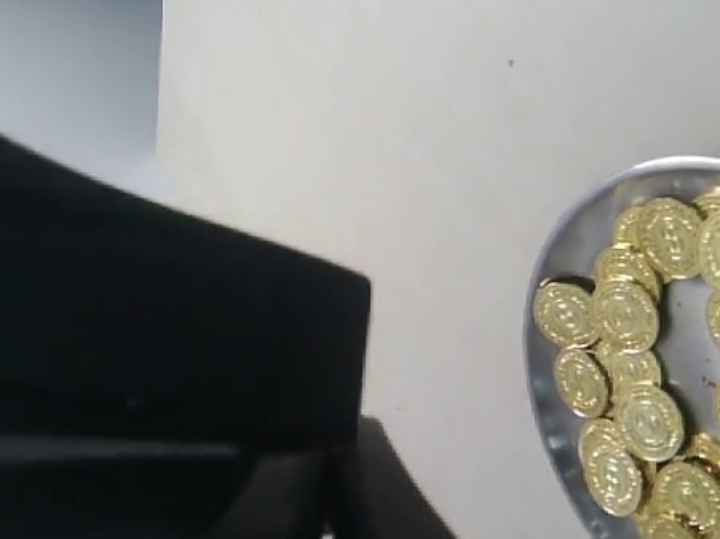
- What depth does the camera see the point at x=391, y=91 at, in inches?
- 19.3 in
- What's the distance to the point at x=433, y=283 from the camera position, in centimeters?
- 49.0 cm
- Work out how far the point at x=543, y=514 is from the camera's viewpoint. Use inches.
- 17.1 in
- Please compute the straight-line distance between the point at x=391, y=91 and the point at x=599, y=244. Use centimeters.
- 18.9 cm
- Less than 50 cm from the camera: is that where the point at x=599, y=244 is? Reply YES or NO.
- YES
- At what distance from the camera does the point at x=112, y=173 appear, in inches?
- 36.8 in
